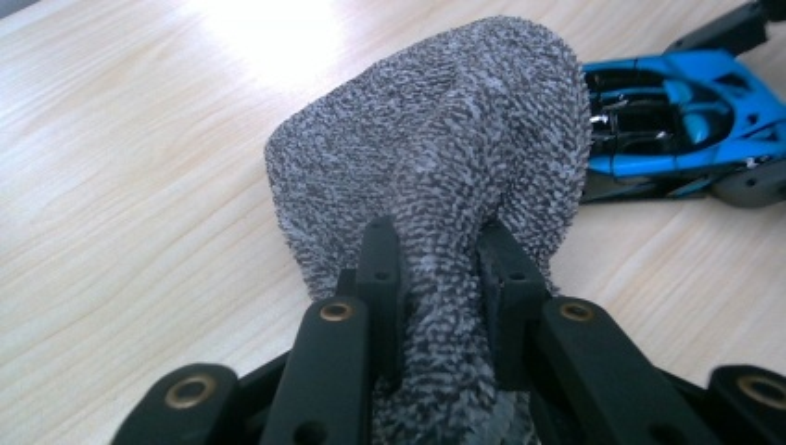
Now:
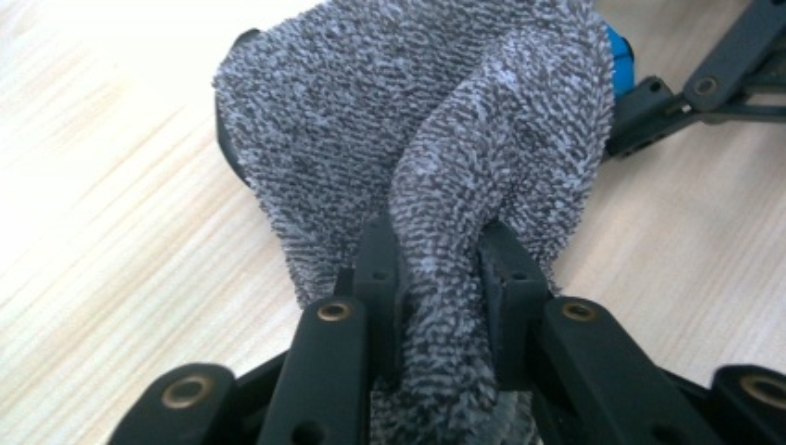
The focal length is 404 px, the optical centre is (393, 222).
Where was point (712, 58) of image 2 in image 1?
moved
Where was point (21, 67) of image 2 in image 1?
[232, 47]
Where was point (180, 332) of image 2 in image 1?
hidden
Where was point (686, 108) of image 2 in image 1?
moved
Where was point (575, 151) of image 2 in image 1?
moved
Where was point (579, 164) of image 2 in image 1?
moved
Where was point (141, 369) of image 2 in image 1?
hidden
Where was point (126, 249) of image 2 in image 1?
hidden
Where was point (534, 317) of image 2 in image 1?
on the gripper
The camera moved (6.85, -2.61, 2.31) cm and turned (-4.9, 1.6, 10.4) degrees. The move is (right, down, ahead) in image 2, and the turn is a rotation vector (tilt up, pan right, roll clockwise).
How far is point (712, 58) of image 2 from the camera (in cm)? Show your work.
Match in image 1: it moved, so can't triangulate
Depth by eye ≈ 11.0 cm
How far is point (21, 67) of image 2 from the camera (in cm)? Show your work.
Match in image 1: (232, 47)
Lens distortion: small
Corrected for the turn = (232, 47) rotated by (4.9, -1.6, -10.4) degrees = (178, 37)
Parallax in x = 178 - 21 = 157 px
Pixels from centre = 178 - 393 = -215 px
Depth = (focal length · move right - pixels from centre · move ahead) / parallax = (404 · 6.85 - (-215) · 2.31) / 157 = (2767.4 - (-496.65)) / 157 = 3264.05 / 157 = 20.8 cm
